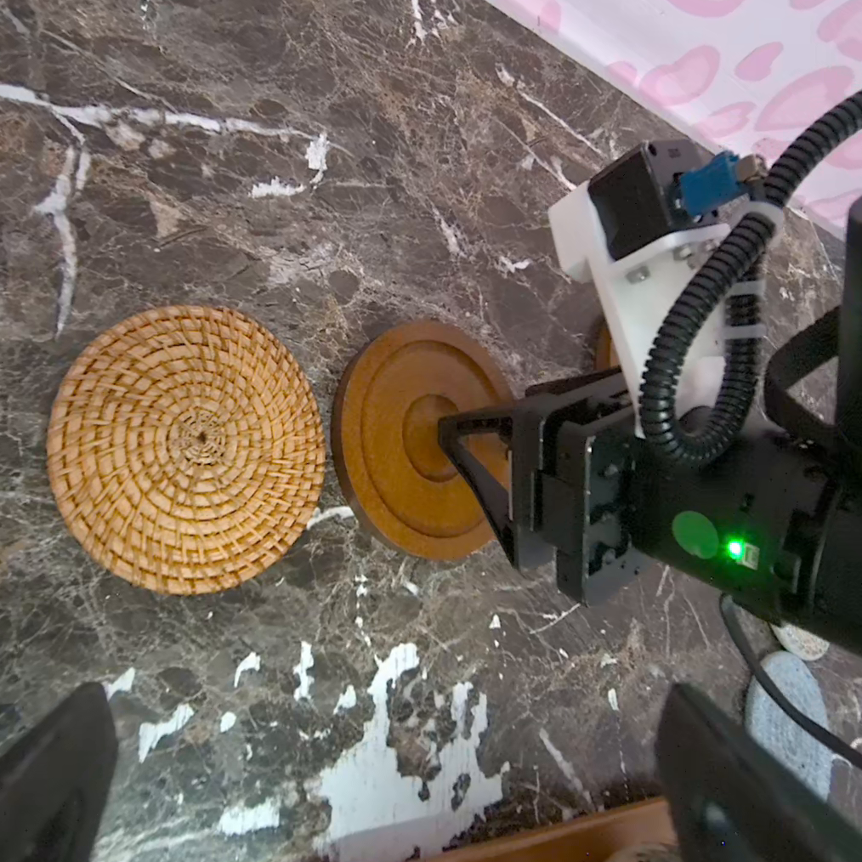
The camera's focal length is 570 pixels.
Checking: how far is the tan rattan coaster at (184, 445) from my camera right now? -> Relative to the camera, the tan rattan coaster at (184, 445) sits at a depth of 0.223 m.
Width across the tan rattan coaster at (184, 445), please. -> A grasp on the tan rattan coaster at (184, 445) requires a jaw opening of about 0.105 m.
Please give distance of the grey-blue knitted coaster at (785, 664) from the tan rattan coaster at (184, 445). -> The direct distance between the grey-blue knitted coaster at (785, 664) and the tan rattan coaster at (184, 445) works out to 0.440 m.
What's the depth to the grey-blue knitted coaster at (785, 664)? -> The grey-blue knitted coaster at (785, 664) has a depth from the camera of 0.407 m.
